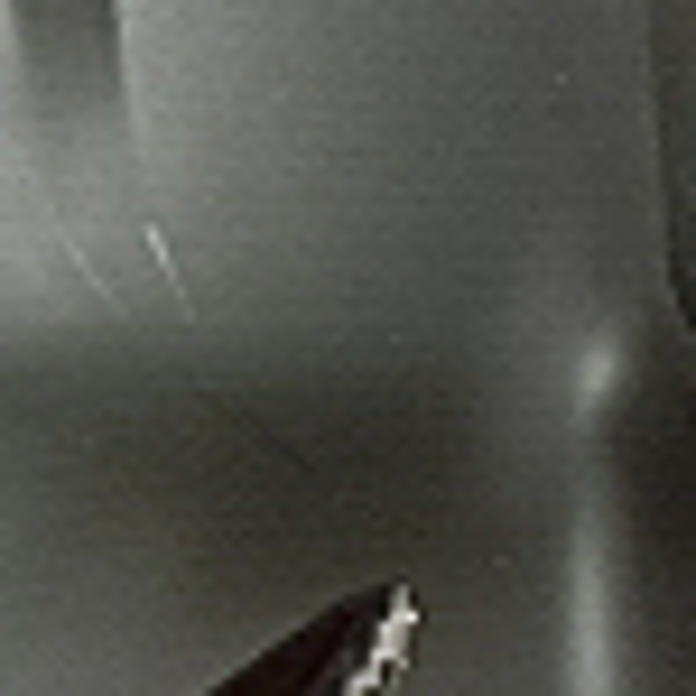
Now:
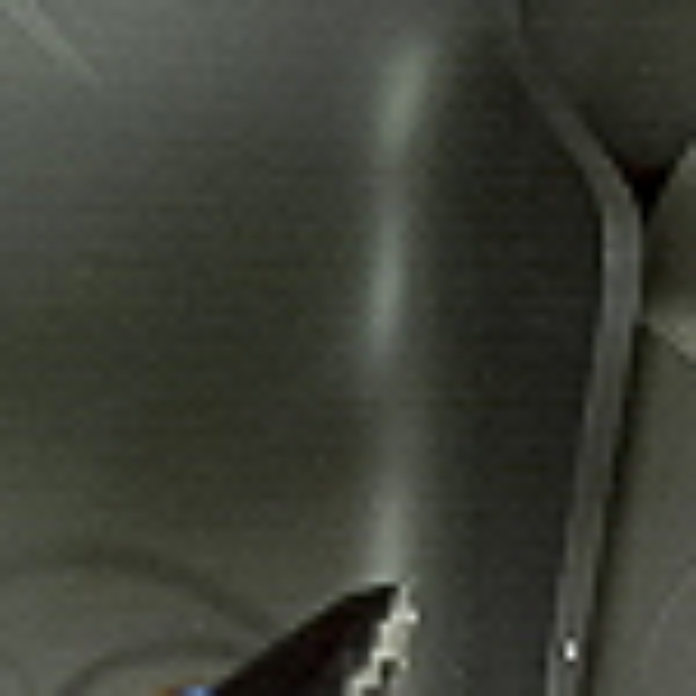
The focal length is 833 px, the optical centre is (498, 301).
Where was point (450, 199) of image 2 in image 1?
[636, 512]
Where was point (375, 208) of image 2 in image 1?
[564, 527]
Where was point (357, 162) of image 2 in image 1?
[543, 486]
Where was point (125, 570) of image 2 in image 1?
out of view
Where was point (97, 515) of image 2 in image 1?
out of view
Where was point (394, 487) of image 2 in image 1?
out of view
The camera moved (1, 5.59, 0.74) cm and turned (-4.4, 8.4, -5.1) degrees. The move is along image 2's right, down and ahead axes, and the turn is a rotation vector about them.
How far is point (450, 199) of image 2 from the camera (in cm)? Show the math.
In image 1: (636, 512)
Lens distortion: small
With the camera's turn undone = (636, 512) rotated by (4.4, -8.4, 5.1) degrees = (496, 449)
Parallax in y = 449 - 199 = 250 px
Pixels from centre = 449 - 301 = 148 px
Depth = (focal length × move down - pixels from centre × move ahead) / parallax = (833 × 5.59 - 148 × 0.74) / 250 = (4656.47 - 109.52) / 250 = 4546.95 / 250 = 18.2 cm
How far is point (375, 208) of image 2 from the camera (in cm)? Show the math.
In image 1: (564, 527)
Lens distortion: small
With the camera's turn undone = (564, 527) rotated by (4.4, -8.4, 5.1) degrees = (424, 459)
Parallax in y = 459 - 208 = 251 px
Pixels from centre = 459 - 301 = 158 px
Depth = (focal length × move down - pixels from centre × move ahead) / parallax = (833 × 5.59 - 158 × 0.74) / 251 = (4656.47 - 116.92) / 251 = 4539.55 / 251 = 18.1 cm
